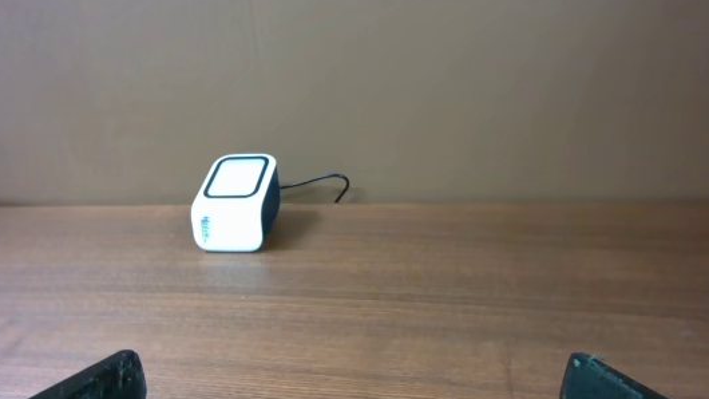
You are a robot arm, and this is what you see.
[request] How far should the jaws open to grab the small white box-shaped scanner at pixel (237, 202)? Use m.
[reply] around 0.103 m
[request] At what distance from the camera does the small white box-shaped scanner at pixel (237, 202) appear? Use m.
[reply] around 0.515 m
